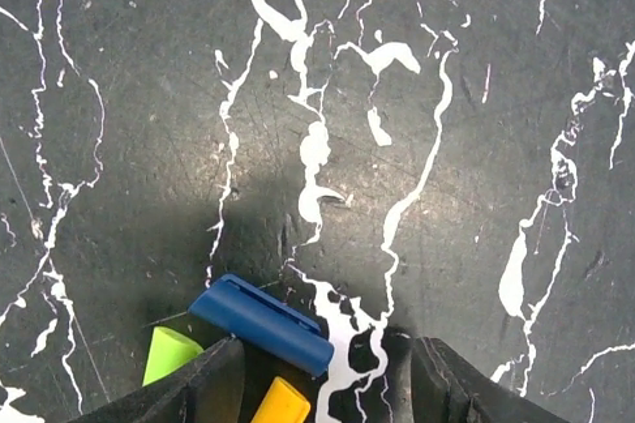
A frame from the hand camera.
Prompt: Which side should the gripper move toward to decrease its distance from the lime green cap at 172,349?
Response: Left.

Prompt: To bring the yellow cap at 279,418 over to the lime green cap at 172,349, does the robot need to move it down or up in the image?
Response: Up.

Prompt: If the robot picked up the lime green cap at 172,349, which horizontal direction would it need to carry it to reach the yellow cap at 279,418?
Response: Right.

